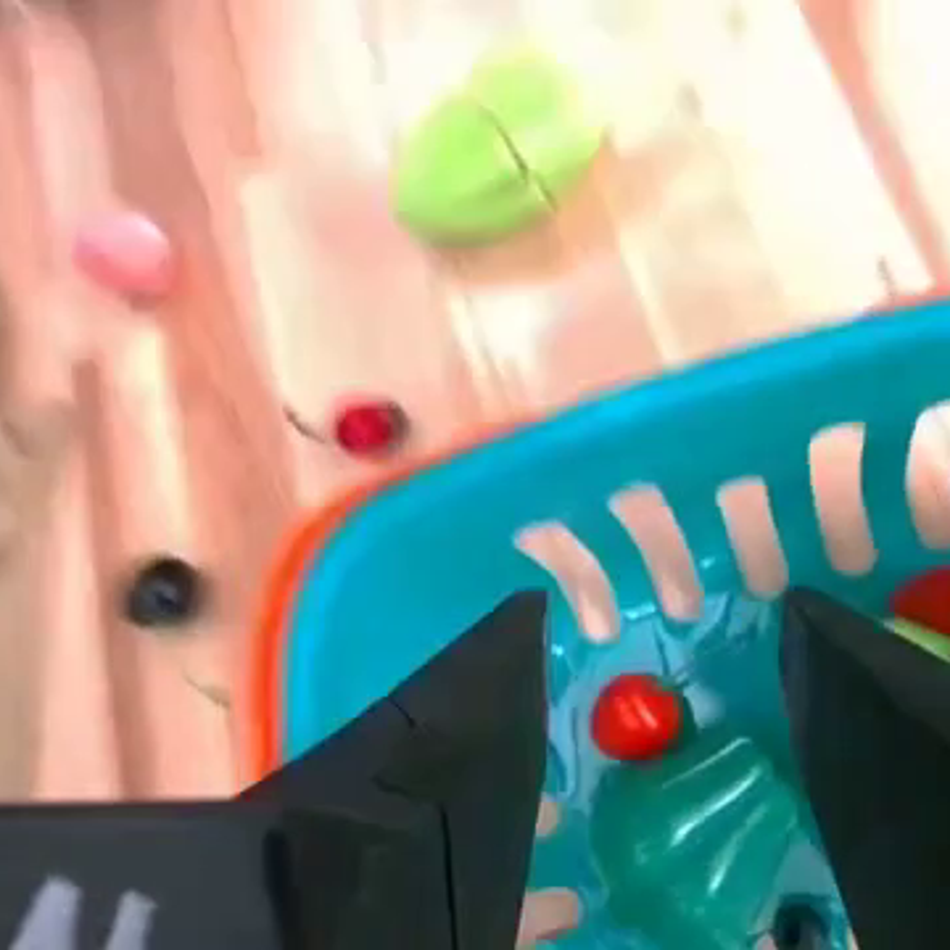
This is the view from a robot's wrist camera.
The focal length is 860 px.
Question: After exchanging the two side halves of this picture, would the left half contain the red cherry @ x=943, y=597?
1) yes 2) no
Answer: 1

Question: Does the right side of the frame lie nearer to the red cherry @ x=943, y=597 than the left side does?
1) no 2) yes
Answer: 2

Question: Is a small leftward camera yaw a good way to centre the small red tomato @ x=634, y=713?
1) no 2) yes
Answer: 1

